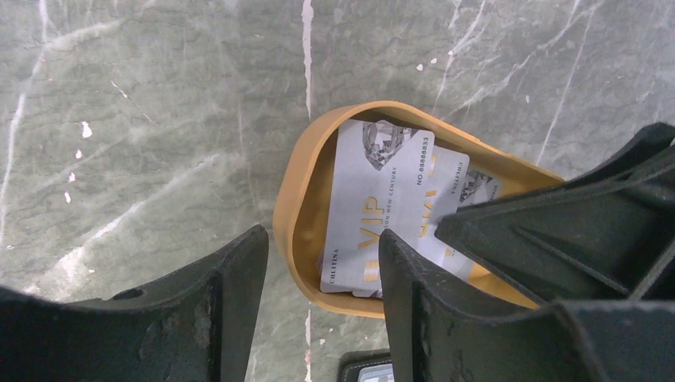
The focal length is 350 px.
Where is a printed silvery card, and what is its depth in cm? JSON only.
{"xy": [383, 151], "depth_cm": 16.7}
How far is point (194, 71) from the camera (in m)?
0.16
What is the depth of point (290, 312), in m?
0.20
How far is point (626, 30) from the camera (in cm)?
26.7
